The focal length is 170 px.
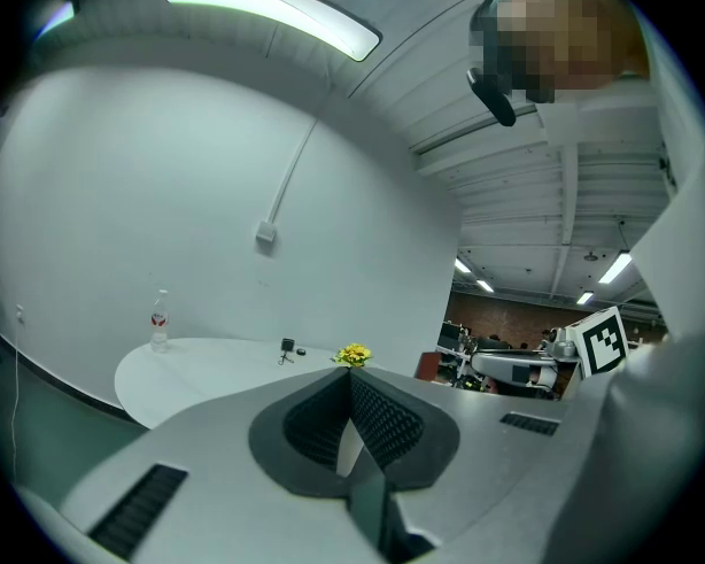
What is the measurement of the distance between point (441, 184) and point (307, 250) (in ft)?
5.52

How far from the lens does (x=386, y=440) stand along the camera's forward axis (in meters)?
0.07

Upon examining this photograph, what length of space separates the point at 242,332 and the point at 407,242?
52.26 inches

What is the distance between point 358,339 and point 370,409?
1.19 metres

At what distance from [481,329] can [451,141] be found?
19.002ft

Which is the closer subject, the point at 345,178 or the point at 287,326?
the point at 287,326

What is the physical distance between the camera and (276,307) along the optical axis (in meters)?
0.89

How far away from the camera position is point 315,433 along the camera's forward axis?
0.231 ft

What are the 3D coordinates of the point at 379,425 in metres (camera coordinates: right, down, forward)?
(0.014, 0.076, 0.075)

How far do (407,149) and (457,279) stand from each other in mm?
4742

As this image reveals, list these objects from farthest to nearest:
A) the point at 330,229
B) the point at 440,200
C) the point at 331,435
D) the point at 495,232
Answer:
the point at 495,232, the point at 440,200, the point at 330,229, the point at 331,435

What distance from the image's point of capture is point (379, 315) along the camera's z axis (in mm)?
1299

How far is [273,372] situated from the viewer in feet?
2.03

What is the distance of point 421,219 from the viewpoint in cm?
148.1

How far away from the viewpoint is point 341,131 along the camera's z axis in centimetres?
96.7

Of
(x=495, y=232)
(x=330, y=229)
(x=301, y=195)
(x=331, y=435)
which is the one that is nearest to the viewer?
(x=331, y=435)

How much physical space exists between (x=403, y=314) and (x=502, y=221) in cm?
203.2

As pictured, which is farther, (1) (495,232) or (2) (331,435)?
(1) (495,232)

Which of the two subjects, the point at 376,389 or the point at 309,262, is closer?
the point at 376,389

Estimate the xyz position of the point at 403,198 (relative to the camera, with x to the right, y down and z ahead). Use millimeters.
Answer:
(425, -699, 1329)

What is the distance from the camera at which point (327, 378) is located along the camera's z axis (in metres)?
0.10

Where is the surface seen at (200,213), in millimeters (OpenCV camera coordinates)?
(-720, -327, 632)

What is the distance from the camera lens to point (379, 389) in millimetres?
81
